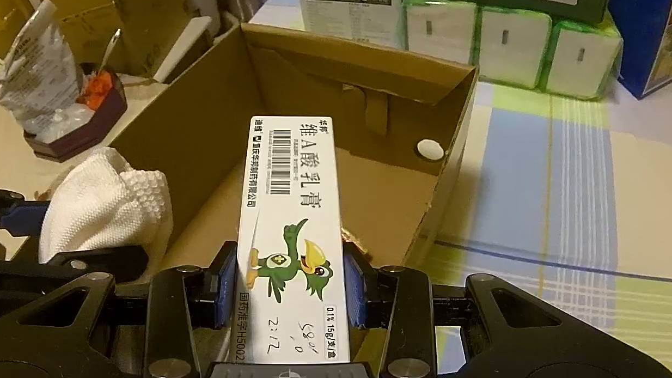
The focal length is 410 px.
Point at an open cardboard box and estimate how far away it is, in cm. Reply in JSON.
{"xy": [399, 71], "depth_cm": 29.4}
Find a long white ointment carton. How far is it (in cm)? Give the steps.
Location: (290, 213)
Opposite edges: (238, 240), (342, 240)
Apparent span = 342 - 238 = 104 px
Physical span ≈ 3.5 cm
Depth = focal length · physical span / apparent span = 410 · 3.5 / 104 = 13.8 cm
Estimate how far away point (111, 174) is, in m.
0.180
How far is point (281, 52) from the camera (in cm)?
35.4
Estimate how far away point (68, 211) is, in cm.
17.0
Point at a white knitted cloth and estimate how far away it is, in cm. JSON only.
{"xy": [99, 207], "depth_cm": 17.0}
